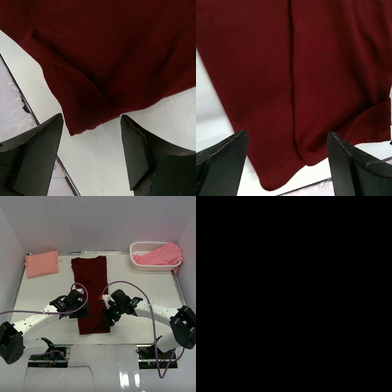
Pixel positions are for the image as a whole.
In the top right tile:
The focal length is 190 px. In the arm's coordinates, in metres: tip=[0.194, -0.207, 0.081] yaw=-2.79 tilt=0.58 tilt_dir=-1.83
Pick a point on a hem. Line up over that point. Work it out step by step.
Hem: pixel (375, 135)
Going straight down, the gripper lands at: (268, 108)
Error right in the picture ≈ 0.134 m
Error up in the picture ≈ -0.050 m
Picture right, in the arm's axes = (cos(yaw), sin(yaw)) = (cos(-2.79), sin(-2.79)) = (-0.939, -0.344)
Picture up, in the arm's axes = (-sin(yaw), cos(yaw)) = (0.344, -0.939)
Move = error right × picture right + error up × picture up = 0.134 × (-0.939, -0.344) + (-0.050) × (0.344, -0.939) = (-0.143, 0.001) m
Goal = tip + move = (0.194, -0.207) + (-0.143, 0.001) = (0.051, -0.206) m
Length of the move = √((-0.143)² + 0.001²) = 0.143 m
Lined up to begin with (within 0.02 m)? 0.143 ≥ 0.02, so no
